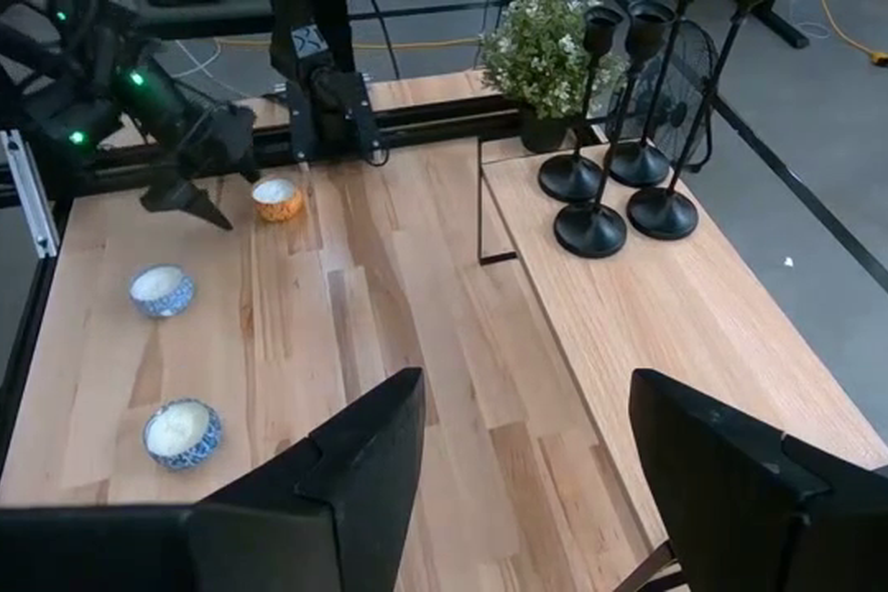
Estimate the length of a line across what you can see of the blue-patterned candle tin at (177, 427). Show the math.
Physical size ≈ 6.5 cm
Endpoints: (159, 409), (206, 457)
Size in pixels = √((206 − 159)² + (457 − 409)²) = 67 px
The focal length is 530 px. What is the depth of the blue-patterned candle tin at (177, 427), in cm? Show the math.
Distance = focal length × physical size / size in pixels = 530 × 6.5 / 67 = 51.4 cm
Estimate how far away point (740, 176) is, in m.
2.149
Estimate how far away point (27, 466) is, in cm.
49.4
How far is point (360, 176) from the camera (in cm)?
76.9
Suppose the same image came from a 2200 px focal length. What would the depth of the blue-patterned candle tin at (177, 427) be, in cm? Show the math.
Distance = focal length × physical size / size in pixels = 2200 × 6.5 / 67 = 213.4 cm
